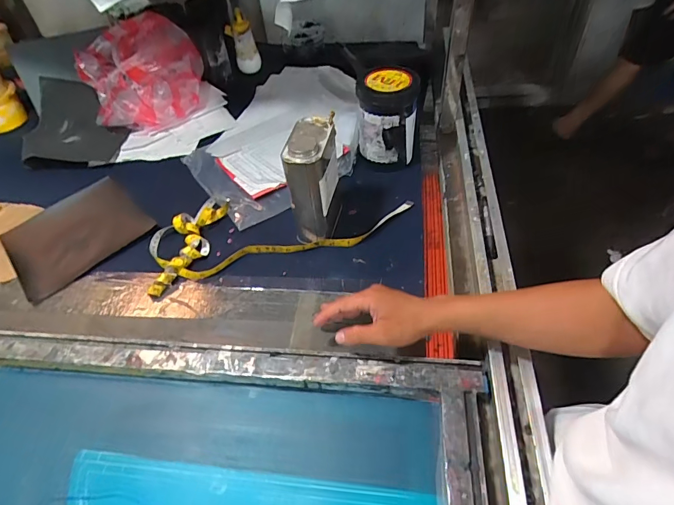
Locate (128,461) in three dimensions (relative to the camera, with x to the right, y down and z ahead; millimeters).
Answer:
(-245, 245, 489)

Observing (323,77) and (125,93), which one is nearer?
(125,93)

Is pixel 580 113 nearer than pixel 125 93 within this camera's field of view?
No

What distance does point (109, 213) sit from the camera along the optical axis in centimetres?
72.2

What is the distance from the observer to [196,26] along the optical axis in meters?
1.030

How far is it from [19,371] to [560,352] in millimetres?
700

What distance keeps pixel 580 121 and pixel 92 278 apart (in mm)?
2173

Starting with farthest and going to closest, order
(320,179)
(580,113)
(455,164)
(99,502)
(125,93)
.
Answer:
1. (580,113)
2. (125,93)
3. (455,164)
4. (320,179)
5. (99,502)

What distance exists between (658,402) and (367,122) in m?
0.577

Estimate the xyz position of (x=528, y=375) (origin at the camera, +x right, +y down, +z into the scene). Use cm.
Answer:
(22.5, 14.4, 48.9)

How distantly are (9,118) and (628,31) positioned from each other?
8.271 feet

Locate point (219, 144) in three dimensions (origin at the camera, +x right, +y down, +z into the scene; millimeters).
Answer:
(-251, -232, 874)

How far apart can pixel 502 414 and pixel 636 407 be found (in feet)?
0.669

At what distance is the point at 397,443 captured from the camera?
481 mm

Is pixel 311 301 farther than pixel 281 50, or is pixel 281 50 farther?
pixel 281 50

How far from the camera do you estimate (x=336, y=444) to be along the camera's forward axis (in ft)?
1.590

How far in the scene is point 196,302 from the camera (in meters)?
0.629

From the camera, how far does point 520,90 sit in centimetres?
229.9

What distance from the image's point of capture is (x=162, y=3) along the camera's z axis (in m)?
1.031

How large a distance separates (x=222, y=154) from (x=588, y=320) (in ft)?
2.324

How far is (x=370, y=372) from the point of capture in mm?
510

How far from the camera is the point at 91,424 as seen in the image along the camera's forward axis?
519 millimetres

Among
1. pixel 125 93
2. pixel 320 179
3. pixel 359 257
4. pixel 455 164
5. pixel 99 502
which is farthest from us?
pixel 125 93
